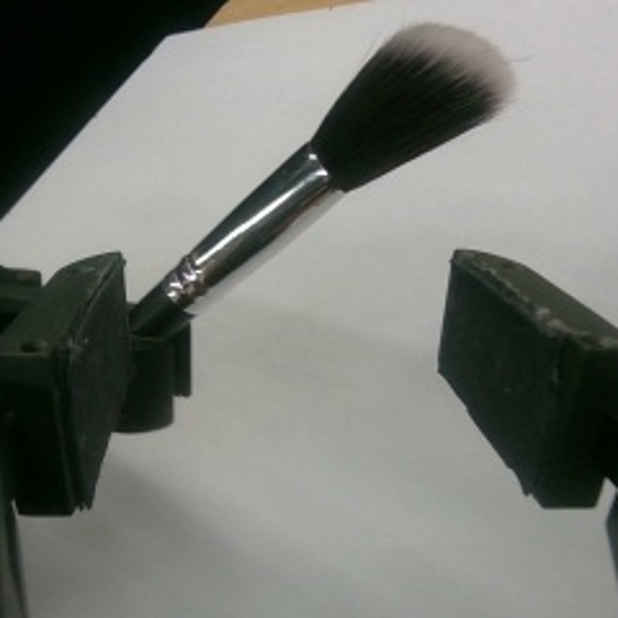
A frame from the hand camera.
How much is the width of the brush handle at 287,202? (Unit: mm) 13
